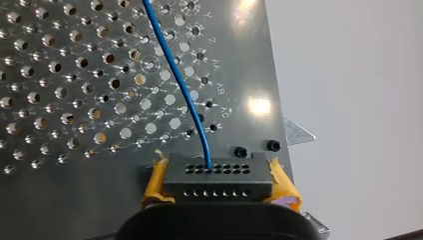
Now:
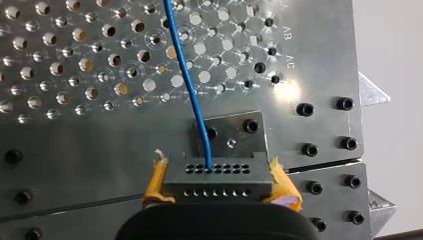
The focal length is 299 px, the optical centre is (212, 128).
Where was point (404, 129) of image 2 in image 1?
[332, 161]
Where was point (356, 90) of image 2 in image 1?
[282, 133]
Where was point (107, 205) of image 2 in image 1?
out of view
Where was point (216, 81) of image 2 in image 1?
[162, 132]
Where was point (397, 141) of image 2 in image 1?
[327, 171]
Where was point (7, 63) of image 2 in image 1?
out of view
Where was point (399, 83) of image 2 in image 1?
[324, 122]
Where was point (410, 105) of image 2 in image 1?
[335, 140]
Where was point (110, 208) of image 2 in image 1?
out of view
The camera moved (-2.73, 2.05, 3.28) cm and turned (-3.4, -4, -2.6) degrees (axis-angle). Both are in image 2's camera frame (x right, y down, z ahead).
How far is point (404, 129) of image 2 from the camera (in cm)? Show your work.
Match in image 1: (332, 161)
Lens distortion: small
Corrected for the turn = (332, 161) rotated by (3.4, 4, 2.6) degrees = (355, 150)
Disparity in x = 355 − 404 = -49 px
Pixels from centre = 355 − 212 = 143 px
Depth = (focal length × move right − pixels from centre × move ahead) / disparity = (299 × (-2.73) − 143 × 3.28) / (-49) = (-816.27 − 469.04) / (-49) = -1285.31 / (-49) = 26.2 cm
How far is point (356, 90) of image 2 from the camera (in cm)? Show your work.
Match in image 1: (282, 133)
Lens distortion: small
Corrected for the turn = (282, 133) rotated by (3.4, 4, 2.6) degrees = (305, 119)
Disparity in x = 305 − 356 = -51 px
Pixels from centre = 305 − 212 = 93 px
Depth = (focal length × move right − pixels from centre × move ahead) / disparity = (299 × (-2.73) − 93 × 3.28) / (-51) = (-816.27 − 305.04) / (-51) = -1121.31 / (-51) = 22.0 cm
